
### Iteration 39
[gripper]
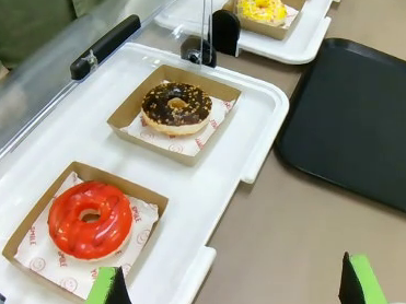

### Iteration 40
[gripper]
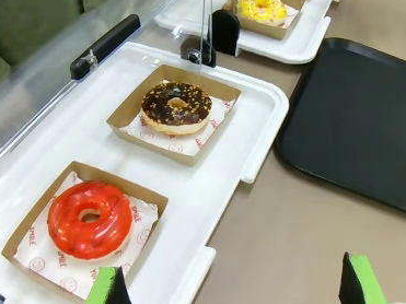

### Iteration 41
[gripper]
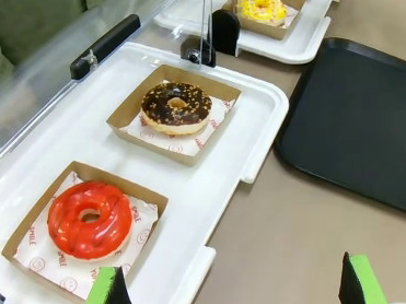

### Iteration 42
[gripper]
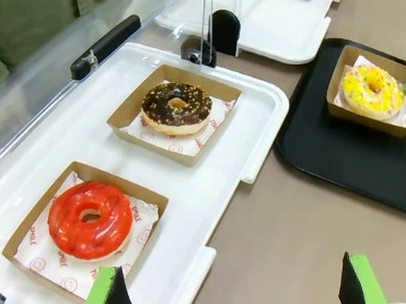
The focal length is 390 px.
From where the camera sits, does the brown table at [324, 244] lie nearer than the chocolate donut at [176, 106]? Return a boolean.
true
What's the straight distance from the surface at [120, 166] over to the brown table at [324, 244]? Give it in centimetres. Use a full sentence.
The vector from the surface at [120, 166] to the brown table at [324, 244] has a length of 26.5 cm.
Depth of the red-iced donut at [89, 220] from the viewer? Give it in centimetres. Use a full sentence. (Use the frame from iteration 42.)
Along the camera's viewing axis, the red-iced donut at [89, 220] is 40.8 cm out.
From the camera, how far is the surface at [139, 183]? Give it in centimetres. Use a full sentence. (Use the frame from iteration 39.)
From the lens, the surface at [139, 183] is about 47.6 cm away.
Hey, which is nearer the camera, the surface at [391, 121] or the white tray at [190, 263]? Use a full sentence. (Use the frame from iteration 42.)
Comparing the surface at [391, 121] and the white tray at [190, 263], the smaller distance from the camera belongs to the white tray at [190, 263].
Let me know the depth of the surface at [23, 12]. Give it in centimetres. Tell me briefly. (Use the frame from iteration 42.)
The depth of the surface at [23, 12] is 55.8 cm.
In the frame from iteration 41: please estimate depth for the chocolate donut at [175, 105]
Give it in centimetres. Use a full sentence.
The camera is separated from the chocolate donut at [175, 105] by 52.4 cm.
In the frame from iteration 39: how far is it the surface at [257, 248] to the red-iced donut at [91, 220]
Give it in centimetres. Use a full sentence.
The distance of the surface at [257, 248] from the red-iced donut at [91, 220] is about 18.5 cm.
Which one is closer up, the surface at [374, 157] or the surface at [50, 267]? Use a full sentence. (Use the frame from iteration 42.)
Out of the surface at [374, 157] and the surface at [50, 267], closest to the camera is the surface at [50, 267].
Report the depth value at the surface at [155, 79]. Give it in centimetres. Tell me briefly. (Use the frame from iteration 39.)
The surface at [155, 79] sits 57.5 cm from the camera.
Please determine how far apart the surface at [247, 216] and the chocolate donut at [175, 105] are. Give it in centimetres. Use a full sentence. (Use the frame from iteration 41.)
The actual distance between the surface at [247, 216] and the chocolate donut at [175, 105] is close to 17.7 cm.
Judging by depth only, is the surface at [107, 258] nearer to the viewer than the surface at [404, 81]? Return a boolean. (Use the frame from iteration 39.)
true
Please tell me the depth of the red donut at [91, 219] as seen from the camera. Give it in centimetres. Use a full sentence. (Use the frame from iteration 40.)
The distance from the camera to the red donut at [91, 219] is 41.1 cm.
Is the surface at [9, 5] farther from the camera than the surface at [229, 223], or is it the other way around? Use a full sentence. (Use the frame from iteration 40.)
Between the surface at [9, 5] and the surface at [229, 223], the one lying at greater depth is the surface at [9, 5].
